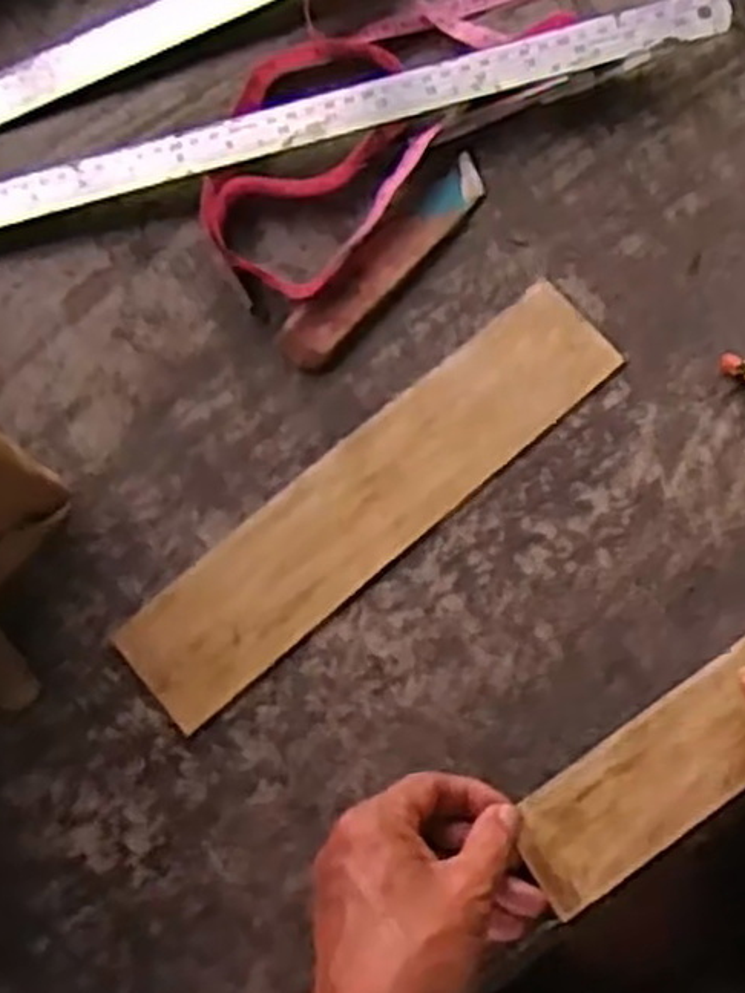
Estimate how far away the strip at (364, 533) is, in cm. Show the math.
Edges: (147, 690), (580, 317)
True size ≈ 27.2 cm
Size in pixels = √((580 − 147)² + (690 − 317)²) = 572 px
Focal length ≈ 1160 px
Distance = focal length × true size / size in pixels = 1160 × 27.2 / 572 = 55.2 cm
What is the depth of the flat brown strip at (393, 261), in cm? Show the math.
Edges: (286, 358), (477, 169)
True size ≈ 13.3 cm
Size in pixels = √((477 − 286)² + (358 − 169)²) = 269 px
Distance = focal length × true size / size in pixels = 1160 × 13.3 / 269 = 57.4 cm
